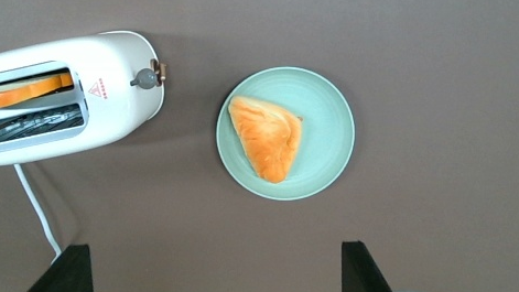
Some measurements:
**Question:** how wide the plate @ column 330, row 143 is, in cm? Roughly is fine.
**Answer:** I'd estimate 20 cm.

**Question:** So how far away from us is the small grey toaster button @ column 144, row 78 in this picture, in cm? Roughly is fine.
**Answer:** 49 cm from the camera.

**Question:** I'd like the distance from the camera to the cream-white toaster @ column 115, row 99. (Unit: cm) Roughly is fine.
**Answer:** Somewhere near 47 cm.

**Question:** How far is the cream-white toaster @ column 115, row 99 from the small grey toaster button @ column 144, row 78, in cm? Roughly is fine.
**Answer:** Close to 4 cm.

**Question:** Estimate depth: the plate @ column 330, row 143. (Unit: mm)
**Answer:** The plate @ column 330, row 143 sits about 633 mm away.

